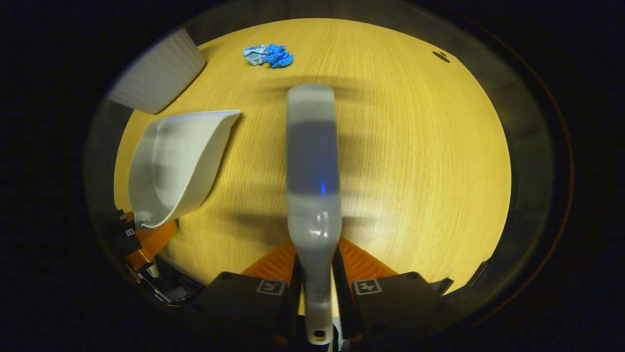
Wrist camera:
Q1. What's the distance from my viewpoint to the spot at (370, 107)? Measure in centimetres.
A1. 15.2 cm.

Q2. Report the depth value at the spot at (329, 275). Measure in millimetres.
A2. It's about 103 mm away.

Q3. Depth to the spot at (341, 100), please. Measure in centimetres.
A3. Close to 15.3 cm.

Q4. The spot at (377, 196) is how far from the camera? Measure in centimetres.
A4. Looks like 14.8 cm.

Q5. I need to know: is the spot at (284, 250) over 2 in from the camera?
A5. Yes

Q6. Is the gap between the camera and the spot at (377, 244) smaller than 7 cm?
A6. No

